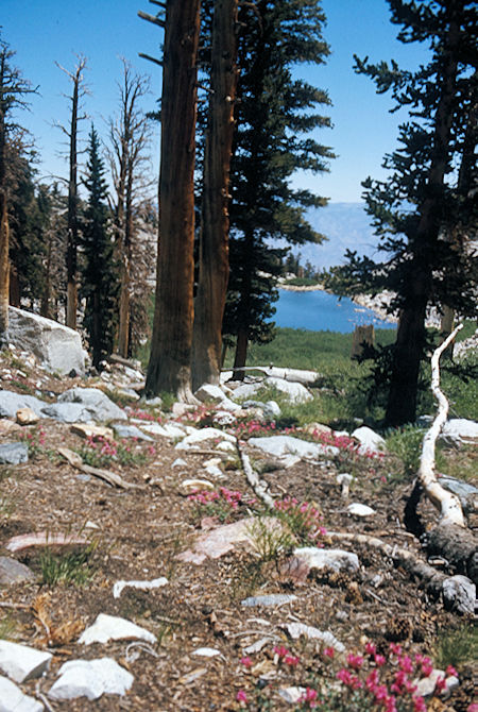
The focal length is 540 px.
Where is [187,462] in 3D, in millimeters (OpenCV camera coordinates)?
(-565, 1171, 5906)

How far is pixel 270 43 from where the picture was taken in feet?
45.1

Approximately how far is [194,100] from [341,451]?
19.6ft

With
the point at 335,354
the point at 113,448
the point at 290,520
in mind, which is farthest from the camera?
the point at 335,354

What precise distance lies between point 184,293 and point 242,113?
7.15 m

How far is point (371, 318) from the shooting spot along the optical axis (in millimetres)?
56125

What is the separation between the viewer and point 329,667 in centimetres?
254

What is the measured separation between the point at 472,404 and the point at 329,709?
9435 millimetres

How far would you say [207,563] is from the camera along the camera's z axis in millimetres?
3670

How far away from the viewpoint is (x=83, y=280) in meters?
31.2

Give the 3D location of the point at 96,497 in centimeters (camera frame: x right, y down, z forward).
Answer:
(-121, 120, 456)

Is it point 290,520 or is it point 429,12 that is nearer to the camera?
point 290,520

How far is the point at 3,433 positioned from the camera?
17.9 feet

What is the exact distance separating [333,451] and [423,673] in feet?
12.4

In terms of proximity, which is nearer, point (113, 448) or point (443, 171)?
point (113, 448)

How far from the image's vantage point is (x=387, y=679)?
247 centimetres

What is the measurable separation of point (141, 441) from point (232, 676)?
4028 mm

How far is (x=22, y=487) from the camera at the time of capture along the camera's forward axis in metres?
4.42

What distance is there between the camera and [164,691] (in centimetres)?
236

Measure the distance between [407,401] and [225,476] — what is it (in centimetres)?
453

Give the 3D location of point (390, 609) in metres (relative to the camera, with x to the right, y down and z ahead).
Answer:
(0.88, 1.48, 3.15)

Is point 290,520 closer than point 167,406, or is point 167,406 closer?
point 290,520

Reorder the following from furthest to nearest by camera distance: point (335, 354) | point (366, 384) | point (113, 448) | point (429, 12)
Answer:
1. point (335, 354)
2. point (366, 384)
3. point (429, 12)
4. point (113, 448)
